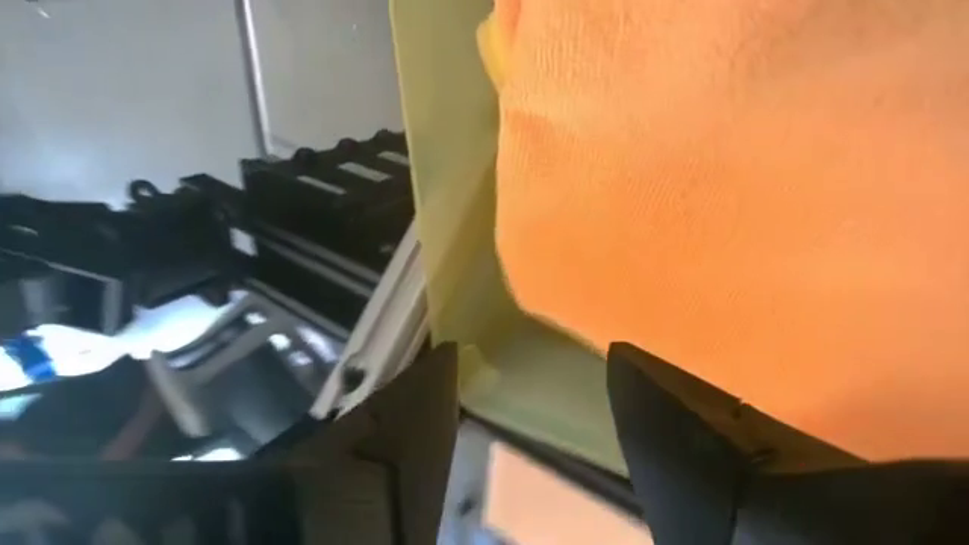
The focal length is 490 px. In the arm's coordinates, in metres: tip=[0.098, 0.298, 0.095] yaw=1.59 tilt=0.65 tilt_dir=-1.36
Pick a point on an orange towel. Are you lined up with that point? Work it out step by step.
Orange towel: pixel (727, 197)
Spot straight below the gripper: (673, 231)
Error right in the image ≈ 0.014 m
Error up in the image ≈ 0.015 m
Image right, in the arm's axes = (cos(yaw), sin(yaw)) = (cos(1.59), sin(1.59)) = (-0.019, 1.000)
Image up, in the arm's axes = (-sin(yaw), cos(yaw)) = (-1.000, -0.019)
Move = error right × image right + error up × image up = 0.014 × (-0.019, 1.000) + 0.015 × (-1.000, -0.019) = (-0.015, 0.014) m
Target = tip + move = (0.098, 0.298) + (-0.015, 0.014) = (0.083, 0.312) m
Length of the move = √((-0.015)² + 0.014²) = 0.021 m
Lined up (within 0.02 m)? 0.021 ≥ 0.02, so no
